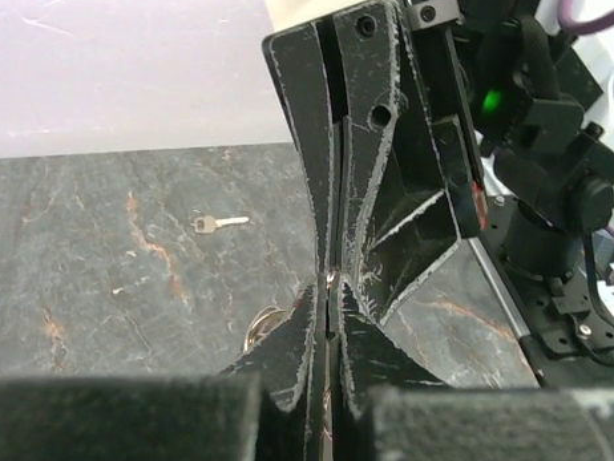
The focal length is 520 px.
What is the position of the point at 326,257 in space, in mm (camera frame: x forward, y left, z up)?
(172, -7, -9)

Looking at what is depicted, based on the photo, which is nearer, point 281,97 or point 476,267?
point 281,97

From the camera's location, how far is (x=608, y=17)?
0.903ft

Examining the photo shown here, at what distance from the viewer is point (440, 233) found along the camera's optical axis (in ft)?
0.683

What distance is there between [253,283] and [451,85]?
11.71 inches

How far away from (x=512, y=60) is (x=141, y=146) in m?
0.518

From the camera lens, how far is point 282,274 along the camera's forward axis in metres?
0.467

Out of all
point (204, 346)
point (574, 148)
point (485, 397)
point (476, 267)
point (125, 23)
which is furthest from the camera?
point (125, 23)

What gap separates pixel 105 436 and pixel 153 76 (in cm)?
64.6

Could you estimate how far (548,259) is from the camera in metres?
0.424

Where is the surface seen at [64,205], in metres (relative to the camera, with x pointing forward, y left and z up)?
(0.549, 0.249, 0.026)

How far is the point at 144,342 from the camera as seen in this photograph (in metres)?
0.413

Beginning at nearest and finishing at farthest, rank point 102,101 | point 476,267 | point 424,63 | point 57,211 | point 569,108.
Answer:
point 424,63
point 569,108
point 476,267
point 57,211
point 102,101

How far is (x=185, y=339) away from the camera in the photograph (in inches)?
16.30

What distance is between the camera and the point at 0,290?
0.457 metres

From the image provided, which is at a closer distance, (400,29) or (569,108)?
(400,29)

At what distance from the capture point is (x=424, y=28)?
0.622 feet

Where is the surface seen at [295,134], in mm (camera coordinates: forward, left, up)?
(193, 4, 36)

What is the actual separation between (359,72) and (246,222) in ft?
1.159

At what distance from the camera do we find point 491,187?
1.766 feet

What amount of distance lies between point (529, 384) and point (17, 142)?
0.632m

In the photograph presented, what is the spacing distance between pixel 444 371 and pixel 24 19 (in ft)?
1.833

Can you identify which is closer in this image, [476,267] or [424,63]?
[424,63]
